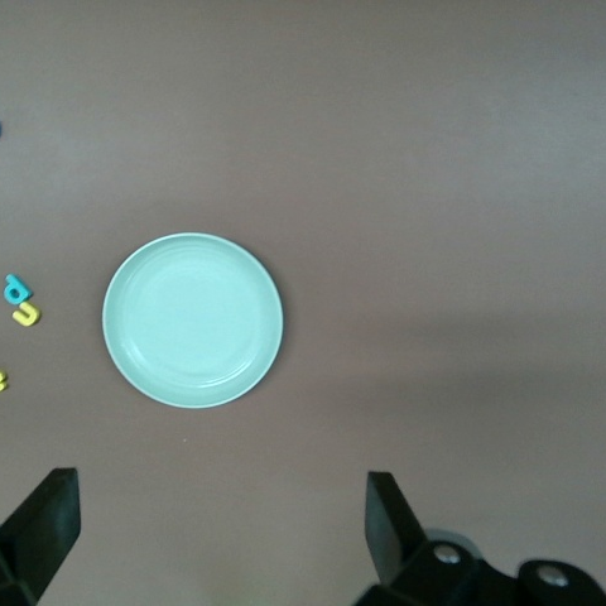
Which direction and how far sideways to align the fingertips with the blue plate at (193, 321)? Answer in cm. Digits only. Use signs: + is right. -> -6.1
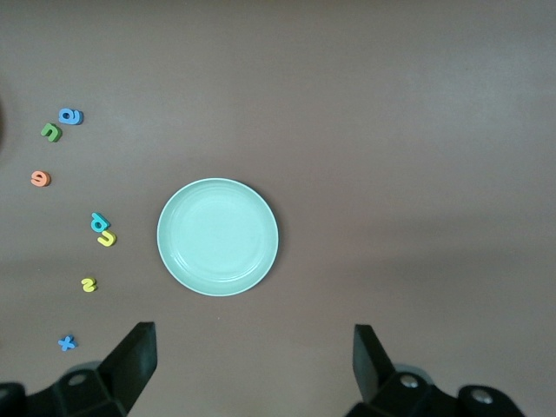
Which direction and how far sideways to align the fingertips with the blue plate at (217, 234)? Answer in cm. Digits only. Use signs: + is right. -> -9.1
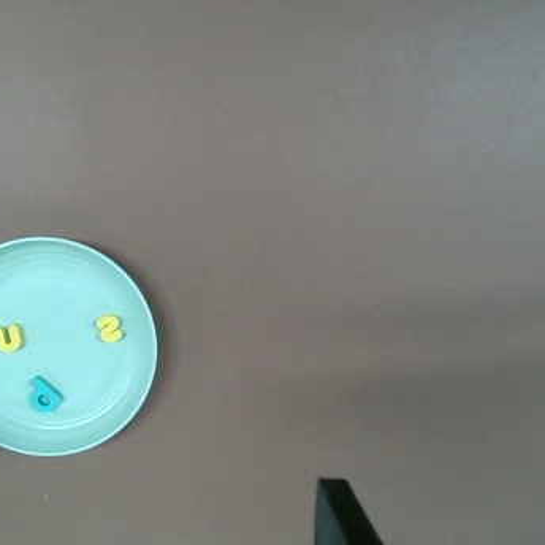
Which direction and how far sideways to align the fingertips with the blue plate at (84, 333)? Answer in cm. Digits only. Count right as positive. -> -7.3
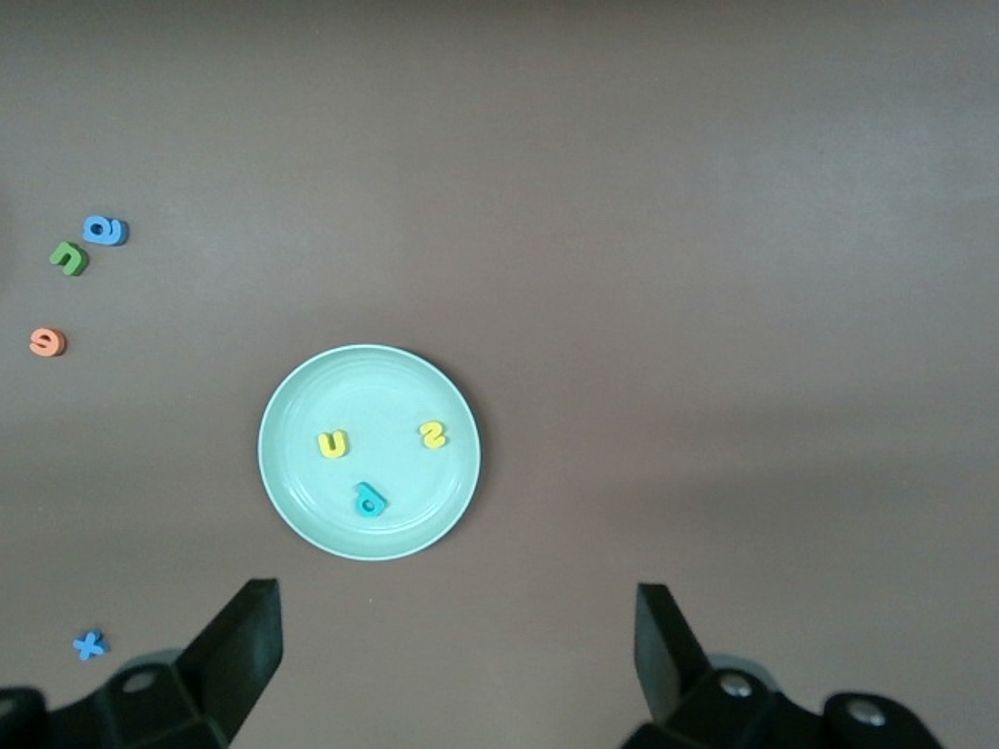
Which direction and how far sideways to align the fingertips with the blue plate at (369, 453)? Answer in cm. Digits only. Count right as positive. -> -11.0
